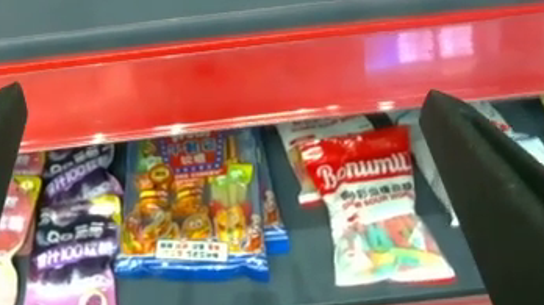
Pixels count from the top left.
Input: For this image, determine the depth of the spot at pixel (x=349, y=27). In m, please.
Output: 0.201
Input: Which one is deeper in the image, the spot at pixel (x=302, y=294) or the spot at pixel (x=329, y=57)?
Output: spot at pixel (x=302, y=294)
Input: Along the viewing direction, how far away is the spot at pixel (x=324, y=211) in m?
Output: 0.577
Input: Is the spot at pixel (x=19, y=64) nearer the camera than the spot at pixel (x=522, y=247), or is it the reverse?
Output: spot at pixel (x=522, y=247)
Input: How far from the camera would you say the spot at pixel (x=118, y=299) is in m?
Output: 0.506
